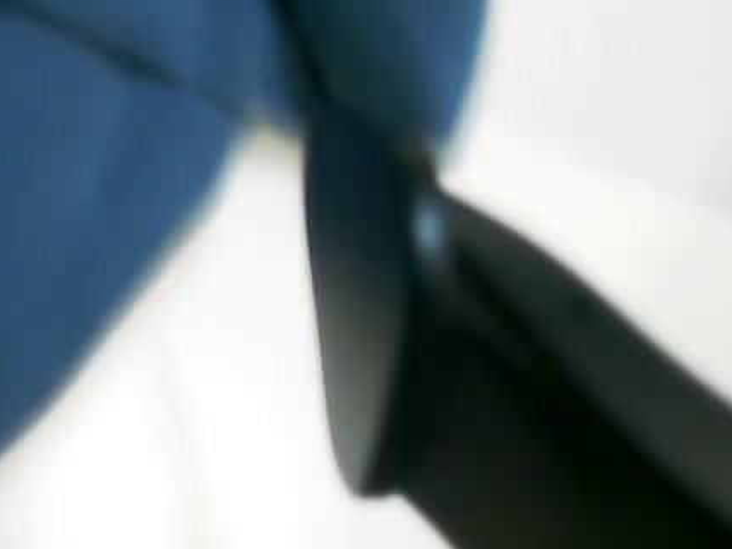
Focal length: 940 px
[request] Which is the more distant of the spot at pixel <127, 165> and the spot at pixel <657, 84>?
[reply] The spot at pixel <657, 84>, by depth.
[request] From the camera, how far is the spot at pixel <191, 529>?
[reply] About 0.237 meters.
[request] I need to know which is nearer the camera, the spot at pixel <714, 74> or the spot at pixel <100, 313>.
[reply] It looks like the spot at pixel <100, 313> is nearer.
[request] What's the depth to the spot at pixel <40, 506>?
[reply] It's roughly 0.211 meters from the lens.
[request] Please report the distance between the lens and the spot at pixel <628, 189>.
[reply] It's roughly 0.283 meters from the lens.
